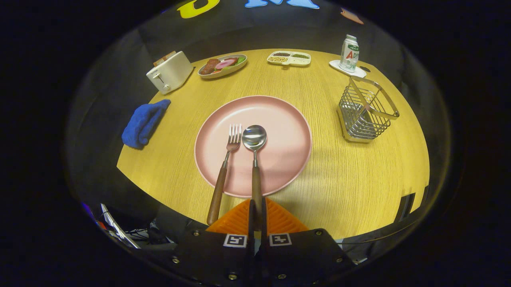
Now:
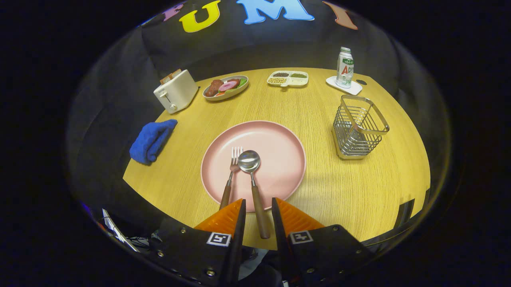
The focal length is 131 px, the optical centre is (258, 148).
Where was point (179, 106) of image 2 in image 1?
[172, 86]
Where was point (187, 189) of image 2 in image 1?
[180, 172]
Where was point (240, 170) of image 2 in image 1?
[239, 148]
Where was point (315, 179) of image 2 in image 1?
[320, 161]
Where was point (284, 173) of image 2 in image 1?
[287, 153]
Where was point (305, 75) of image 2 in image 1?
[307, 56]
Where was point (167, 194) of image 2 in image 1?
[160, 179]
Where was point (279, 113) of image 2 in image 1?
[280, 90]
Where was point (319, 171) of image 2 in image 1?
[324, 152]
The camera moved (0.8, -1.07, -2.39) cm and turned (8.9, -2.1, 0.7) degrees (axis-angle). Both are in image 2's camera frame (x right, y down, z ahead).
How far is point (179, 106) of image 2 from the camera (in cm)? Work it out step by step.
Match in image 1: (172, 86)
Lens distortion: too large to triangulate
Depth ≈ 44.5 cm
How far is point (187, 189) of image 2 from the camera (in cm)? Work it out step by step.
Match in image 1: (180, 172)
Lens distortion: too large to triangulate
Depth ≈ 24.4 cm
